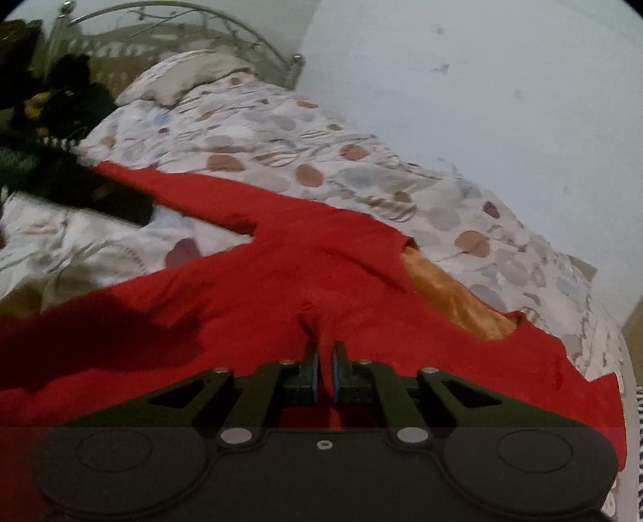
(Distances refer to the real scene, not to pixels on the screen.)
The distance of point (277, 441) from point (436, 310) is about 10 in.
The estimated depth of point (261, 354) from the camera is 7 in.
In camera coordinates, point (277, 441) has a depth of 2 in.
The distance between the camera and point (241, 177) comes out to 18 in.
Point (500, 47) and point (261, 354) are 64 in apart.
